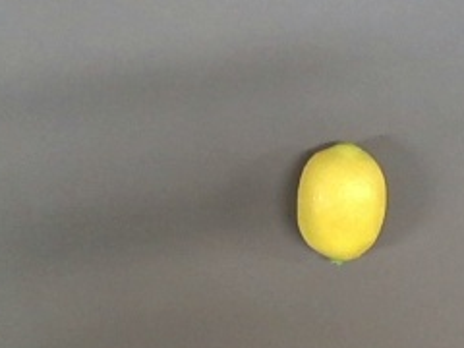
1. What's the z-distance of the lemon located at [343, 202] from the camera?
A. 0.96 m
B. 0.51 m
B
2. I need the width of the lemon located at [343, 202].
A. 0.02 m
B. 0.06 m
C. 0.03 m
B
